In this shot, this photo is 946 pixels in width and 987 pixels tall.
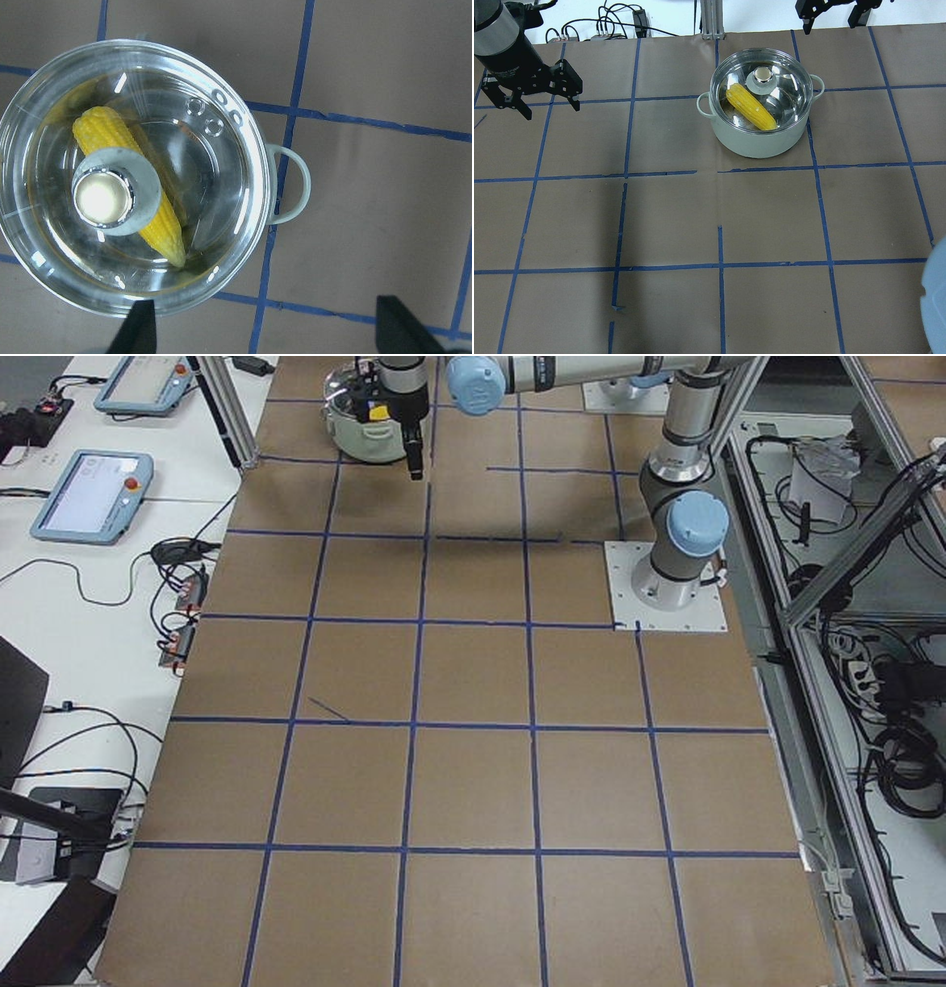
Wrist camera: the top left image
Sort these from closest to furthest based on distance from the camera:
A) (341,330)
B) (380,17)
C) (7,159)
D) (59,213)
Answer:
(7,159) < (59,213) < (380,17) < (341,330)

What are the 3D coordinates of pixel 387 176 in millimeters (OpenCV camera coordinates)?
(177, -1, 439)

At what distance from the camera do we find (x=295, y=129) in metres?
0.440

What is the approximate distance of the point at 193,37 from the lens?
1.432 feet

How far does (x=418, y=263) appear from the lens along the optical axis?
447 millimetres

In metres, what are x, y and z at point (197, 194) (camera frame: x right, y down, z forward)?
(-0.043, 0.019, 0.419)

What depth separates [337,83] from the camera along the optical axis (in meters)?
0.432

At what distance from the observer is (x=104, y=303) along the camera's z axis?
1.090 feet

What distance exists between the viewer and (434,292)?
1.473 feet

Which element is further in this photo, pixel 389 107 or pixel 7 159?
pixel 389 107

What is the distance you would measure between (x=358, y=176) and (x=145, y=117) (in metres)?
0.251

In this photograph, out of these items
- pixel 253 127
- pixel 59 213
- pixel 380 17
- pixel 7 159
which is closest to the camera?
pixel 253 127

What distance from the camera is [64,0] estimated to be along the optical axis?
440mm

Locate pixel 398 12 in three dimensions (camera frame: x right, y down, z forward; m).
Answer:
(0.184, -0.187, 0.422)

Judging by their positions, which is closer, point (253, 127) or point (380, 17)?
point (253, 127)

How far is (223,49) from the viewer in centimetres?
43.6

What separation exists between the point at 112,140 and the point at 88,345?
0.281m

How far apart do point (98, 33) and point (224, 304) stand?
0.361 m

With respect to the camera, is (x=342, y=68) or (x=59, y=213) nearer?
(x=59, y=213)

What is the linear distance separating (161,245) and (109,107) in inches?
5.81

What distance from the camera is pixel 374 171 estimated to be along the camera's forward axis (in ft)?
1.441

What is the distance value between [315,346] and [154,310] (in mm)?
381

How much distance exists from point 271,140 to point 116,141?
6.92 inches
